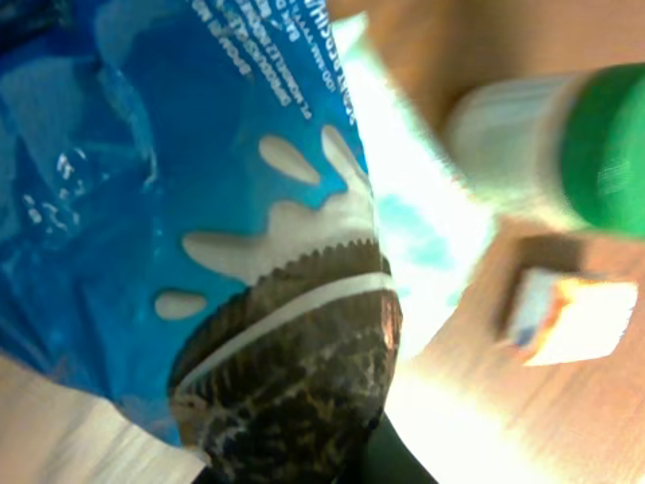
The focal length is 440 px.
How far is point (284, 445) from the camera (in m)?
0.06
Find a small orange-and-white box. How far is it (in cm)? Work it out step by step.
Position in the image: (573, 319)
Endpoints: (509, 312), (626, 331)
Size in pixels = sqrt((626 - 509)^2 + (331 - 312)^2) = 119 px
Physical size ≈ 7.0 cm
Distance from the camera = focal length * physical size / size in pixels = 440 * 7.0 / 119 = 25.9 cm
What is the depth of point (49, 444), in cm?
16.6
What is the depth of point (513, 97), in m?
0.18
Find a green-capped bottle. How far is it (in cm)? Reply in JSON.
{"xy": [606, 149], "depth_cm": 14.2}
